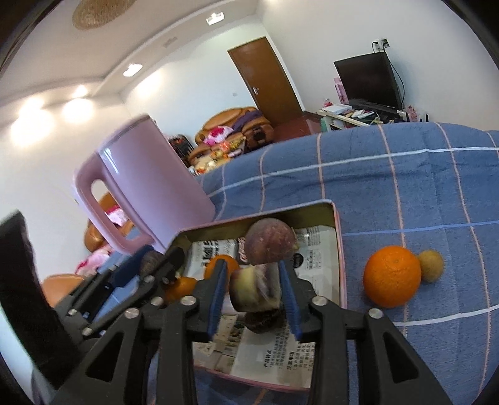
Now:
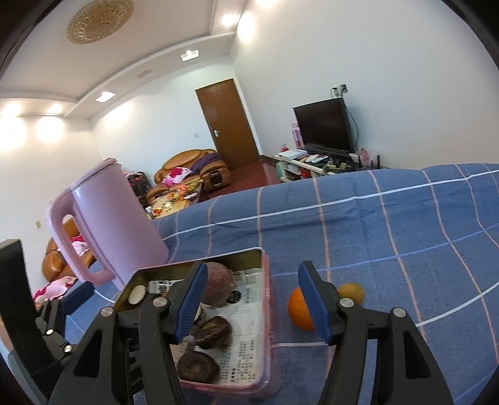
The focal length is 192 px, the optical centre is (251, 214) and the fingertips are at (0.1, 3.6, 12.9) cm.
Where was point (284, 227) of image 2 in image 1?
[350, 179]
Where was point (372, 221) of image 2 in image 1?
[444, 180]
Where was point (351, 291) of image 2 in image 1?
[433, 261]
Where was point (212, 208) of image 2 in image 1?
[263, 157]
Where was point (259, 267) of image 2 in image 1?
[324, 225]
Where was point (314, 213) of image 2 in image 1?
[383, 163]
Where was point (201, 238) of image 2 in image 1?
[252, 192]
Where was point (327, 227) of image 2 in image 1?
[398, 181]
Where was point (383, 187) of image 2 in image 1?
[453, 142]
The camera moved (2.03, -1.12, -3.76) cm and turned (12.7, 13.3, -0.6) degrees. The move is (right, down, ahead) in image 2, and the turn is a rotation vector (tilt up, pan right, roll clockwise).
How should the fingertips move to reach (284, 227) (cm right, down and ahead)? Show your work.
Match in image 1: (350, 179)
Lens distortion: too large to triangulate
Depth by eye ≈ 26.1 cm
Right of the camera = (x − centre x) × depth / focal length = (284 − 251) × 26.1 / 192 = 4.5 cm
Down from the camera = (y − centre y) × depth / focal length = (227 − 214) × 26.1 / 192 = 1.8 cm
From the fingertips = (right, down, depth) − fingertips = (4.5, 1.8, 26.1) − (0.1, 3.6, 12.9) = (4.4, -1.8, 13.2) cm
Would closing now pinch that exact spot? no
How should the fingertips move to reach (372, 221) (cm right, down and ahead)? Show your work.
Match in image 1: (444, 180)
Lens distortion: too large to triangulate
Depth by eye ≈ 21.1 cm
Right of the camera ≈ 15.5 cm
Down from the camera ≈ 0.9 cm
From the fingertips = (right, down, depth) − fingertips = (15.5, 0.9, 21.1) − (0.1, 3.6, 12.9) = (15.4, -2.7, 8.2) cm
Would closing now pinch that exact spot? no
